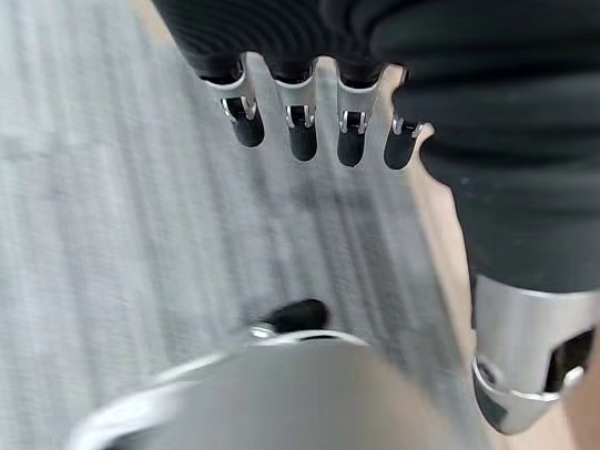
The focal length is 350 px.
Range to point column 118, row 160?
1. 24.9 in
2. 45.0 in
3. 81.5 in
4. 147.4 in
1
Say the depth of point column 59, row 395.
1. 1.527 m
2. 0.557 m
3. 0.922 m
2
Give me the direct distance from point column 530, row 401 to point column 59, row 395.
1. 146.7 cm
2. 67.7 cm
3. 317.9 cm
2
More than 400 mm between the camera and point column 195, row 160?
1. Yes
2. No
1
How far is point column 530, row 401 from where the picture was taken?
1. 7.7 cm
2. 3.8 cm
1
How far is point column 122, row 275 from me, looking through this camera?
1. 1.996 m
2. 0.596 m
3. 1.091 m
2
